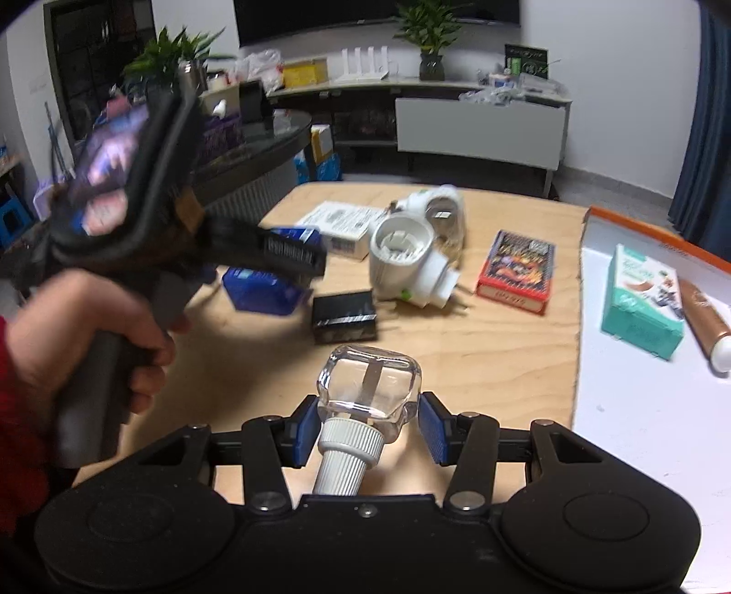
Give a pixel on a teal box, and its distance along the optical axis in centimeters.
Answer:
(638, 298), 19.8 centimeters

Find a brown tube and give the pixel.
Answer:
(704, 323)

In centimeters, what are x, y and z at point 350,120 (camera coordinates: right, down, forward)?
(-6.9, -83.9, 125.0)

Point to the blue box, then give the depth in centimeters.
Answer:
(262, 290), 25.0 centimeters

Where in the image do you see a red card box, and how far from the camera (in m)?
[517,270], 0.253 m

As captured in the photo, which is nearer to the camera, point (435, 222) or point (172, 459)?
point (172, 459)

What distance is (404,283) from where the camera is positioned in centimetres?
23.2

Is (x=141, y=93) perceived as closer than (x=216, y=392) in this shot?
No

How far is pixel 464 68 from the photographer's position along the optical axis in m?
1.164

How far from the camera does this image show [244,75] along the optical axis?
1.158 meters

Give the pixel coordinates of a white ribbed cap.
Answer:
(350, 443)

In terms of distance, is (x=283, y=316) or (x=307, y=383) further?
(x=283, y=316)

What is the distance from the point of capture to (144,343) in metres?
0.137

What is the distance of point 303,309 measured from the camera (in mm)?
267

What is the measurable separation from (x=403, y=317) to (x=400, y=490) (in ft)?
0.422

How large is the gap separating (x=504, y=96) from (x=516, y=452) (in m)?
1.240

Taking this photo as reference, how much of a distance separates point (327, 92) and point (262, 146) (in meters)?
0.948

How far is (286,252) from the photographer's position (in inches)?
7.24

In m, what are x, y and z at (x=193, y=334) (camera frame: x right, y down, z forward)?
(-0.144, 0.011, 0.258)

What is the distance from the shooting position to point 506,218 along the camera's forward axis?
35.1cm

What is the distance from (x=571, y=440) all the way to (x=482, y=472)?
0.030m

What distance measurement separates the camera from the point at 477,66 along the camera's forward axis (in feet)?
3.735

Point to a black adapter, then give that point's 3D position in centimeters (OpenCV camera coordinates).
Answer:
(345, 317), at (-1.4, -0.3, 22.8)
